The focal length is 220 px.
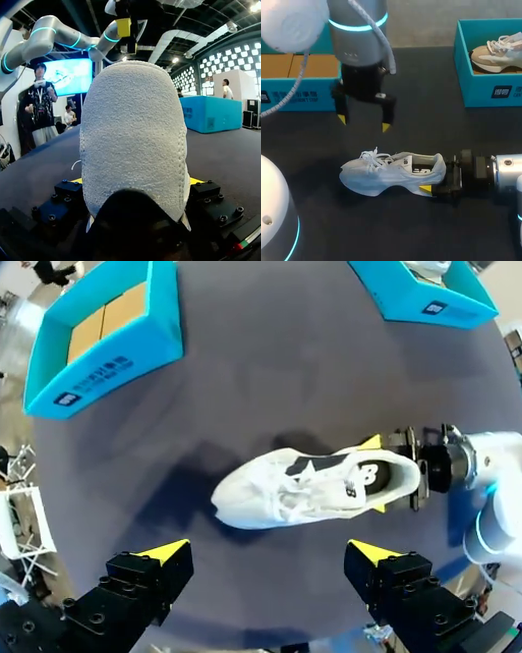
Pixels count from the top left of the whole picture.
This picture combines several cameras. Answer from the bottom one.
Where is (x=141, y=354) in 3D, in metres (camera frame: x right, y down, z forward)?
(-0.198, -0.168, 0.288)

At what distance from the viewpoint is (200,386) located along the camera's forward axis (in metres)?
0.346

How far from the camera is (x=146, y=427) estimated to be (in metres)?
0.352

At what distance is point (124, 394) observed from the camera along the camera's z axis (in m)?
0.353

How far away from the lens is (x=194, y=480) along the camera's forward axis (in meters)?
0.349

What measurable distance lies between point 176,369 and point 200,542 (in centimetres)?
31.3

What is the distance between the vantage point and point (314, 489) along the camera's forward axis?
0.830 ft

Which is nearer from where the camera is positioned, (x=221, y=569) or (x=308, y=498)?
(x=308, y=498)

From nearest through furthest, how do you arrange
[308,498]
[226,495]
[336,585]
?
[308,498] < [226,495] < [336,585]

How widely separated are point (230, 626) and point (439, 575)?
0.502m

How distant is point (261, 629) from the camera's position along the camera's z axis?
0.346 meters

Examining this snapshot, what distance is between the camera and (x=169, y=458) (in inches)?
13.80

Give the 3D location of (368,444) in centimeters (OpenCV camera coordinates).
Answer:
(16.1, -1.9, 29.4)

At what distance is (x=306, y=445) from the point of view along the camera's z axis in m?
0.339

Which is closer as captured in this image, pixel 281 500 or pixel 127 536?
pixel 281 500

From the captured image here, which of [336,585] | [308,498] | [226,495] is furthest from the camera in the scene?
[336,585]

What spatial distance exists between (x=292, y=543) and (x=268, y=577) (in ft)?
0.264

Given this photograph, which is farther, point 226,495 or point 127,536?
point 127,536

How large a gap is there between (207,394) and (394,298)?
0.399m

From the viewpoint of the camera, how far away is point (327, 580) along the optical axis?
338mm

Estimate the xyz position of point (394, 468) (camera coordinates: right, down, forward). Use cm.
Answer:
(19.5, 1.5, 27.3)

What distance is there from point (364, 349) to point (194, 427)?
0.337 m

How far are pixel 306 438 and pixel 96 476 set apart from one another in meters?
0.429
